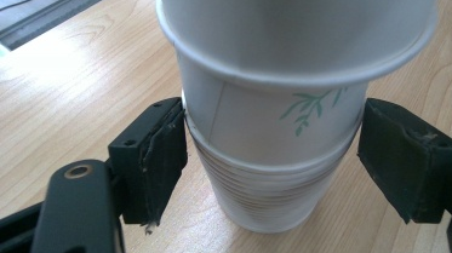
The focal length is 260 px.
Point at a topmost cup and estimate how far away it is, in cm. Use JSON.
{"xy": [302, 24], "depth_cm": 4.5}
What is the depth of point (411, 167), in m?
0.072
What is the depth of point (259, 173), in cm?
8.0
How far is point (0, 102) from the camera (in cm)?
23.0
